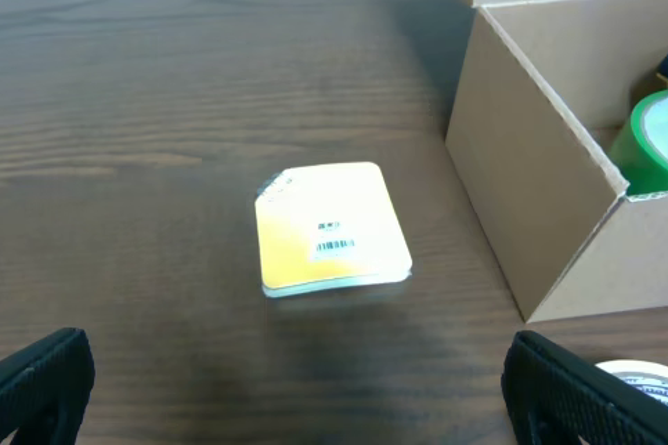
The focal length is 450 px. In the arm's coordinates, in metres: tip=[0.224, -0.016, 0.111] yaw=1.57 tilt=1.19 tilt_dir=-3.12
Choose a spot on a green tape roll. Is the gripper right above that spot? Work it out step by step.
Green tape roll: at (654, 149)
Going straight down, the gripper lands: below the picture
Offset right in the picture ≈ 0.173 m
Offset up in the picture ≈ 0.123 m
Picture right, in the arm's axes = (cos(yaw), sin(yaw)) = (cos(1.57), sin(1.57)) = (0.001, 1.000)
Picture up, in the arm's axes = (-sin(yaw), cos(yaw)) = (-1.000, 0.001)
Move = offset right × picture right + offset up × picture up = 0.173 × (0.001, 1.000) + 0.123 × (-1.000, 0.001) = (-0.123, 0.173) m
Goal = tip + move = (0.224, -0.016) + (-0.123, 0.173) = (0.101, 0.157) m
Length of the move = √((-0.123)² + 0.173²) = 0.212 m
Lined up (within 0.02 m)? 0.212 ≥ 0.02, so no
